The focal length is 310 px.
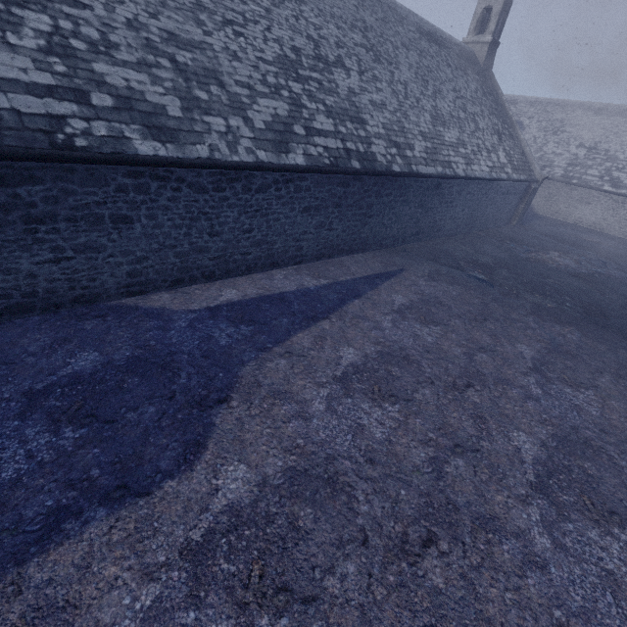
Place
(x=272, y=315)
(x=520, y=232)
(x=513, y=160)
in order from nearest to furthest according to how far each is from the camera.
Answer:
(x=272, y=315) < (x=513, y=160) < (x=520, y=232)

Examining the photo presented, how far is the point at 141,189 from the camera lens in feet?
19.8

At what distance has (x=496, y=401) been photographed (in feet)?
19.7

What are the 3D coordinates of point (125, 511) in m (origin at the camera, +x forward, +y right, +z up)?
(3.47, -2.08, -2.20)

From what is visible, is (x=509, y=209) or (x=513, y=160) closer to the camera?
(x=513, y=160)

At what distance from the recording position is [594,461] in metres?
5.15

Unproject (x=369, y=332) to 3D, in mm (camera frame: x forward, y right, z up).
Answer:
(7301, 1312, -445)

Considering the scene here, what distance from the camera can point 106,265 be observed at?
6.28 meters

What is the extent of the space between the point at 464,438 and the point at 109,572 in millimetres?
4938

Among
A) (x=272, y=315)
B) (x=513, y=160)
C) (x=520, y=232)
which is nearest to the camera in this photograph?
(x=272, y=315)

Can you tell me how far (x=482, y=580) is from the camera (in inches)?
137

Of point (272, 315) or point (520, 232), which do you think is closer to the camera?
point (272, 315)

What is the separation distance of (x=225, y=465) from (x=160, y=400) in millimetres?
1530

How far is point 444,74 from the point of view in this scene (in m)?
15.6

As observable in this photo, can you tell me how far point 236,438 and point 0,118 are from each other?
19.0ft

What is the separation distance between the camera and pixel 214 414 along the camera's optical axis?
4719 mm

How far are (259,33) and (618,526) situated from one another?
502 inches

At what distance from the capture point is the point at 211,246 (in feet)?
24.9

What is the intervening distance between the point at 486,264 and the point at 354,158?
756cm

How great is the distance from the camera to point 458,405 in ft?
18.9

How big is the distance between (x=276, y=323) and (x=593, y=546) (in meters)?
5.97

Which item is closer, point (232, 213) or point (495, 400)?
point (495, 400)

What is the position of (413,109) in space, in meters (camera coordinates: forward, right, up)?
(12.57, 4.03, 8.19)
